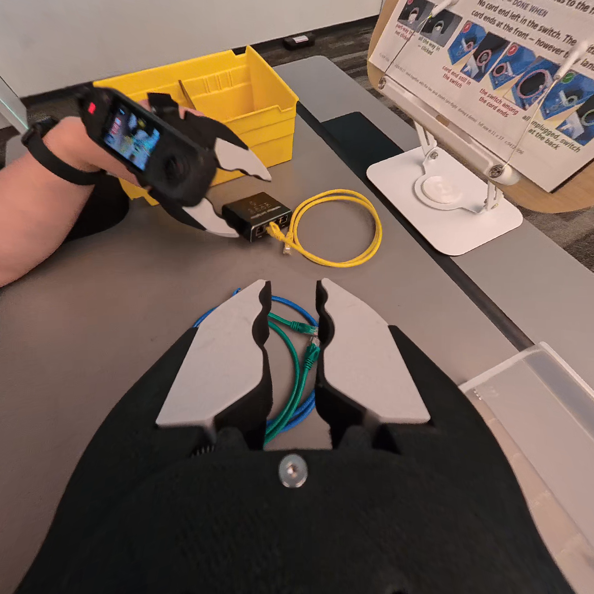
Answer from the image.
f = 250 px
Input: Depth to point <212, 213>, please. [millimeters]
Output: 300 mm
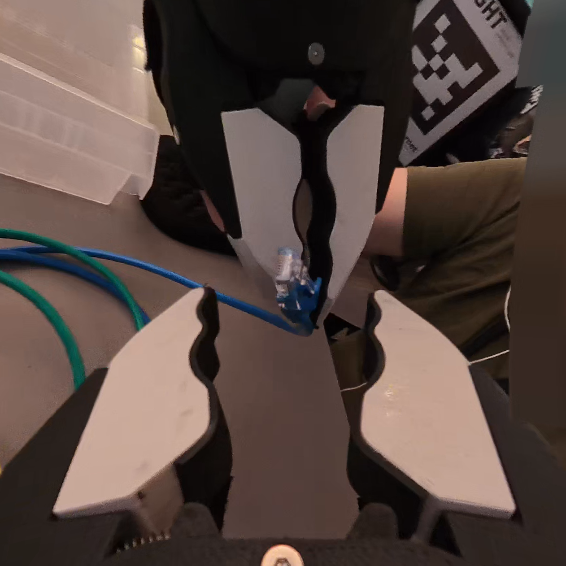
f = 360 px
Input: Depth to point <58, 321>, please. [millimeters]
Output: 224 mm
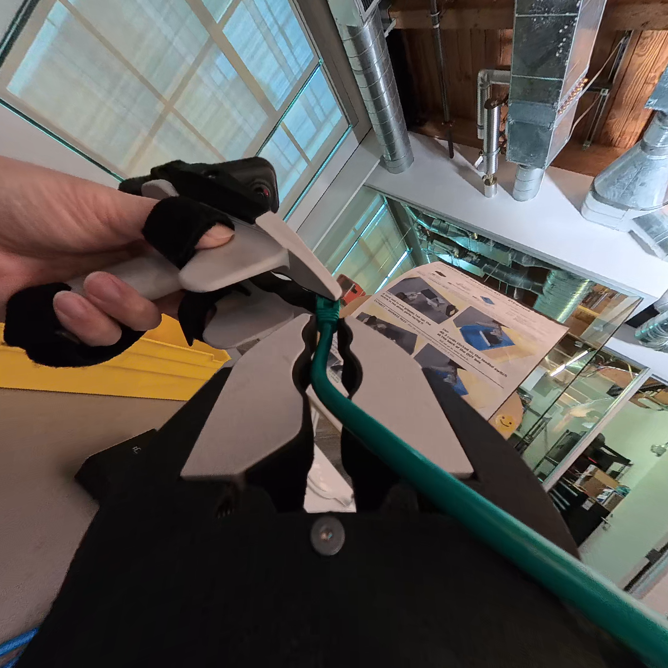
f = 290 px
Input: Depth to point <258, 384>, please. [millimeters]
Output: 88 mm
